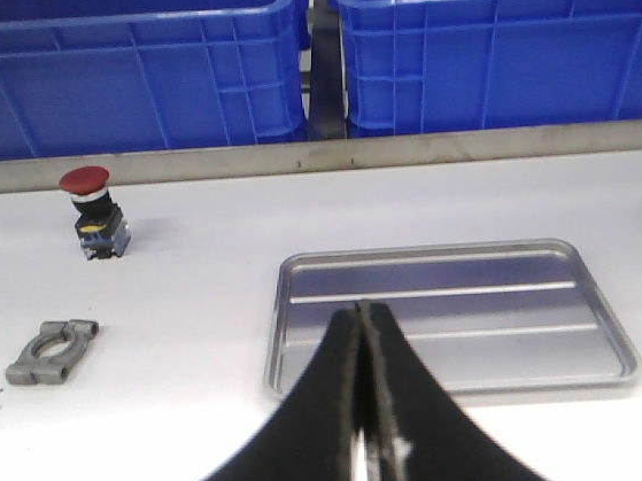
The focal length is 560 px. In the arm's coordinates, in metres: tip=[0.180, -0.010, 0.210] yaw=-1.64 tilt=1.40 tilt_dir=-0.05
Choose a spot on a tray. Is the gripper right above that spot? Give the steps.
Tray: at (504, 278)
Going straight down, the gripper lands: below the picture
Error right in the picture ≈ 0.093 m
Error up in the picture ≈ 0.264 m
Picture right, in the arm's axes = (cos(yaw), sin(yaw)) = (cos(-1.64), sin(-1.64)) = (-0.069, -0.998)
Picture up, in the arm's axes = (-sin(yaw), cos(yaw)) = (0.998, -0.069)
Move = error right × picture right + error up × picture up = 0.093 × (-0.069, -0.998) + 0.264 × (0.998, -0.069) = (0.257, -0.111) m
Target = tip + move = (0.180, -0.010) + (0.257, -0.111) = (0.437, -0.121) m
Distance to move = √(0.257² + (-0.111)²) = 0.280 m
Lined up (within 0.02 m)? 0.280 ≥ 0.02, so no
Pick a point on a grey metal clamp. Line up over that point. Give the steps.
Grey metal clamp: at (51, 349)
Going straight down, the gripper lands: below the picture
Error right in the picture ≈ -0.239 m
Error up in the picture ≈ 0.209 m
Picture right, in the arm's axes = (cos(yaw), sin(yaw)) = (cos(-1.64), sin(-1.64)) = (-0.069, -0.998)
Picture up, in the arm's axes = (-sin(yaw), cos(yaw)) = (0.998, -0.069)
Move = error right × picture right + error up × picture up = -0.239 × (-0.069, -0.998) + 0.209 × (0.998, -0.069) = (0.225, 0.224) m
Target = tip + move = (0.180, -0.010) + (0.225, 0.224) = (0.405, 0.214) m
Distance to move = √(0.225² + 0.224²) = 0.317 m
Lined up already (within 0.02 m)? 0.317 ≥ 0.02, so no
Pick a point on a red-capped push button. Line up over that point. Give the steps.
Red-capped push button: at (89, 209)
Going straight down, the gripper lands: below the picture
Error right in the picture ≈ -0.238 m
Error up in the picture ≈ 0.316 m
Picture right, in the arm's axes = (cos(yaw), sin(yaw)) = (cos(-1.64), sin(-1.64)) = (-0.069, -0.998)
Picture up, in the arm's axes = (-sin(yaw), cos(yaw)) = (0.998, -0.069)
Move = error right × picture right + error up × picture up = -0.238 × (-0.069, -0.998) + 0.316 × (0.998, -0.069) = (0.332, 0.216) m
Target = tip + move = (0.180, -0.010) + (0.332, 0.216) = (0.512, 0.206) m
Distance to move = √(0.332² + 0.216²) = 0.396 m
Lined up already (within 0.02 m)? 0.396 ≥ 0.02, so no
